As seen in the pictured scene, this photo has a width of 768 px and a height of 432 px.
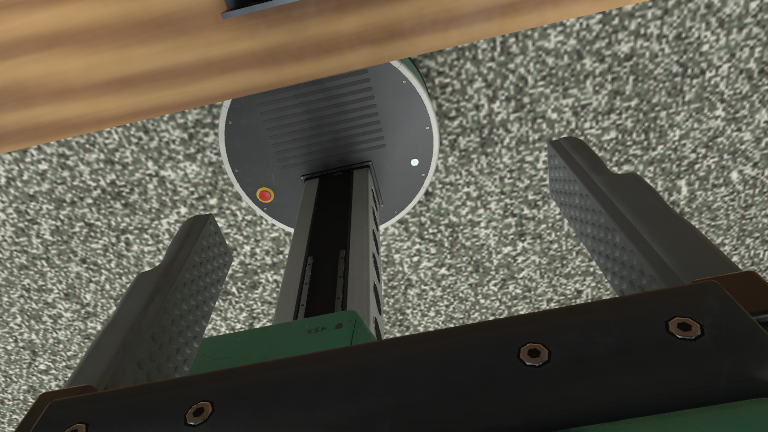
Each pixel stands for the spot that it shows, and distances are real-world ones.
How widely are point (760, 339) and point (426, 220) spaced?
65.52 inches

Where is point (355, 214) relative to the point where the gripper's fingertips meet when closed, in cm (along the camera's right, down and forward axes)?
(-6.3, 0.1, 93.4)

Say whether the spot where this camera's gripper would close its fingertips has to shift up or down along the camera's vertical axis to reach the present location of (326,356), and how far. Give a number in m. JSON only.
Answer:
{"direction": "down", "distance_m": 0.027}

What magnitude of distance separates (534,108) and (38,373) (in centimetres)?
222.3

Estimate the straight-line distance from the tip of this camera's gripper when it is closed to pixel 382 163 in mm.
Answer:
1152

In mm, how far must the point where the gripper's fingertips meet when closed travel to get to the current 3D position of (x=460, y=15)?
481

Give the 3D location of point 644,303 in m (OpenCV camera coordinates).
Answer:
(0.039, 0.013, 0.073)

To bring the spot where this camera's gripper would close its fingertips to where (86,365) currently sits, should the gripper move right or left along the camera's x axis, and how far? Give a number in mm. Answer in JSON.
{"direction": "left", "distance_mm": 65}

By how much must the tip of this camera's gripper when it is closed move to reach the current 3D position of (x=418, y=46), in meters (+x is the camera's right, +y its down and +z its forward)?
(0.043, -0.201, 0.429)

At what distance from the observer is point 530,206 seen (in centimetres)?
170.8

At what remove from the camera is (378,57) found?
0.599m

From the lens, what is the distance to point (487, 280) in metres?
1.873

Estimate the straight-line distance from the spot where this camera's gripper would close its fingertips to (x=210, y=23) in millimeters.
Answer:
506

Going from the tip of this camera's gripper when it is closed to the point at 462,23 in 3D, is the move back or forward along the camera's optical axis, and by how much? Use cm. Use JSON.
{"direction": "forward", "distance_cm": 41.7}

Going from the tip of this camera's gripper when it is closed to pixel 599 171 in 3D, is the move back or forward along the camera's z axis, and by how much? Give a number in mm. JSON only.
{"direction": "back", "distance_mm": 33}

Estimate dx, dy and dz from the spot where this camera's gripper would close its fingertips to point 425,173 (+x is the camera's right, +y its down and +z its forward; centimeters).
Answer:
(11.3, -11.1, 116.3)

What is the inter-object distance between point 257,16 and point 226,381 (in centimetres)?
56.9

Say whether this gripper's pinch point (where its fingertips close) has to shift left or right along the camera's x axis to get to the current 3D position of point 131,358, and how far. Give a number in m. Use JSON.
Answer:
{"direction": "left", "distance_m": 0.055}

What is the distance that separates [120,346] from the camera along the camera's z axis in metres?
0.112

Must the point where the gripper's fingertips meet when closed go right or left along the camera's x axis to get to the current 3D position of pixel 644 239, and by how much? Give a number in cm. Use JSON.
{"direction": "right", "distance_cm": 5.7}
